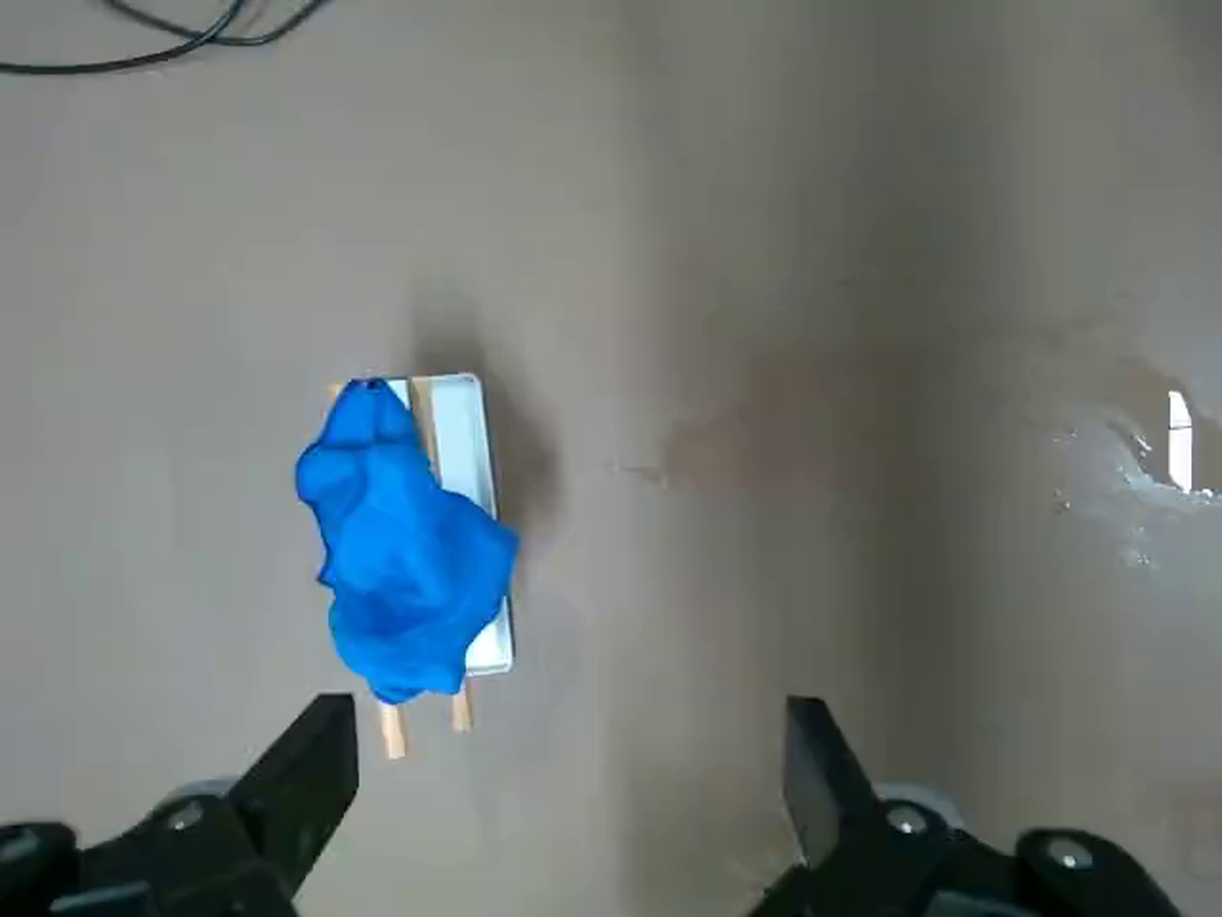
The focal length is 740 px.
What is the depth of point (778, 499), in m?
0.600
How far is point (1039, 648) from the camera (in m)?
0.626
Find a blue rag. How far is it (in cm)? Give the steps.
Pixel: (417, 564)
Opposite edges: (306, 452), (468, 645)
Size in the image = sqrt((468 - 306)^2 + (645 - 452)^2) = 252 px
Real size ≈ 15.2 cm
Distance from the camera = focal length * real size / size in the image = 740 * 15.2 / 252 = 44.6 cm
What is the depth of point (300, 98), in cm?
54.4
